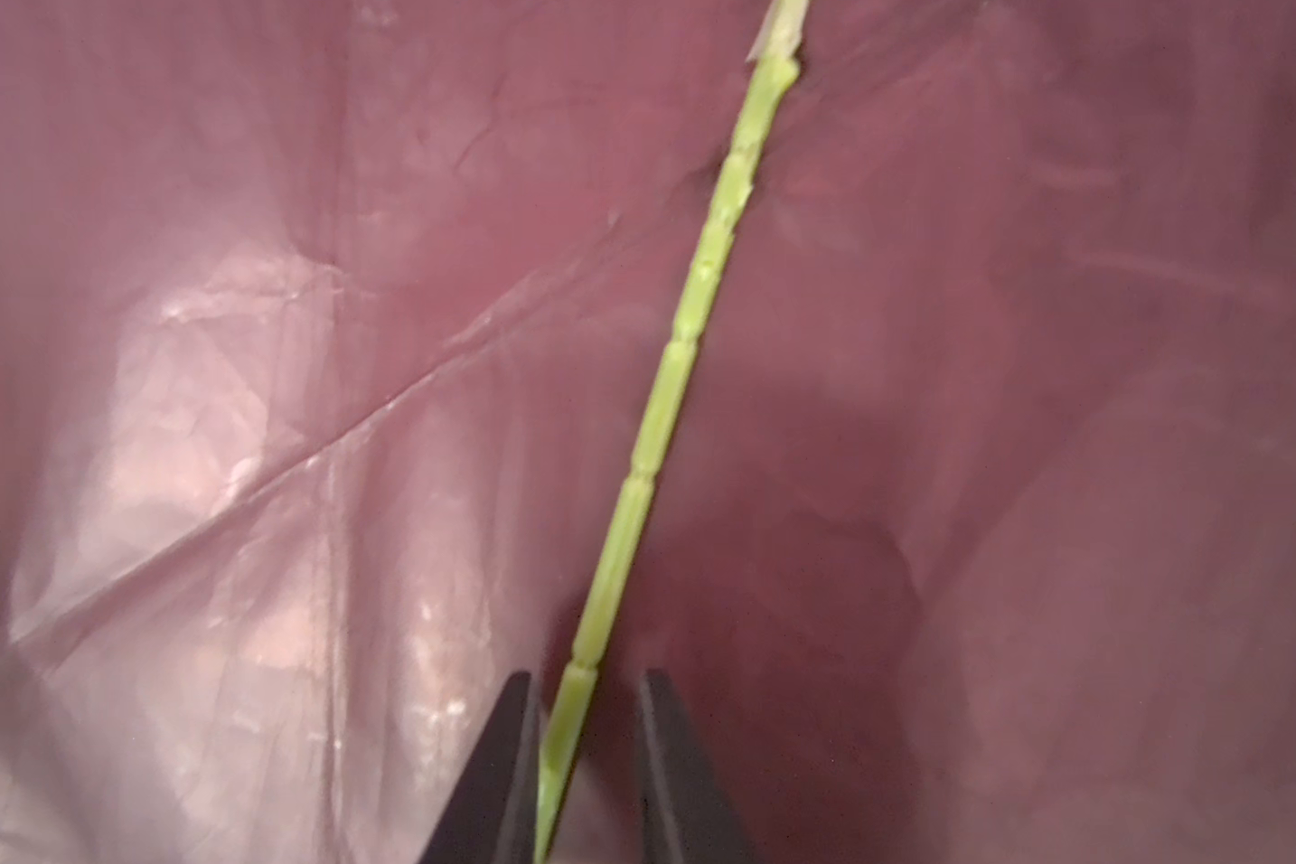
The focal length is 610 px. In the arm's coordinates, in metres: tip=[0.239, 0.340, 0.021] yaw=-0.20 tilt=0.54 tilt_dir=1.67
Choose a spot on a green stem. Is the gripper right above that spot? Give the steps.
Green stem: at (699, 315)
Going straight down, the gripper lands at: (584, 700)
Gap right in the picture ≈ 0.018 m
Gap up in the picture ≈ 0.057 m
Picture right, in the arm's axes = (cos(yaw), sin(yaw)) = (cos(-0.20), sin(-0.20)) = (0.980, -0.199)
Picture up, in the arm's axes = (-sin(yaw), cos(yaw)) = (0.199, 0.980)
Move = gap right × picture right + gap up × picture up = 0.018 × (0.980, -0.199) + 0.057 × (0.199, 0.980) = (0.029, 0.052) m
Target = tip + move = (0.239, 0.340) + (0.029, 0.052) = (0.268, 0.392) m
Distance to move = √(0.029² + 0.052²) = 0.060 m
Lined up (within 0.02 m)? 0.060 ≥ 0.02, so no
